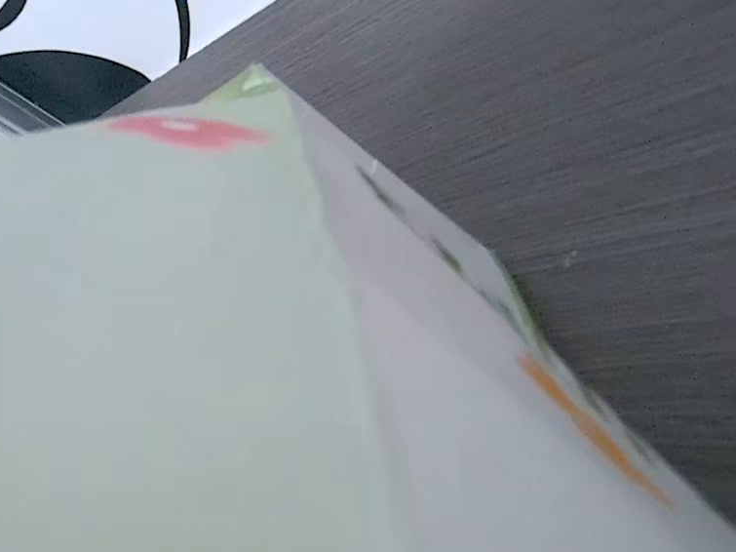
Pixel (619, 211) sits 25 cm from the camera.
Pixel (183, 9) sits 49 cm from the camera.
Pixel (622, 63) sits 27 cm from the camera.
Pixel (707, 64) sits 25 cm from the camera.
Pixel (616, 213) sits 25 cm from the camera.
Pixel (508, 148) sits 28 cm from the camera.
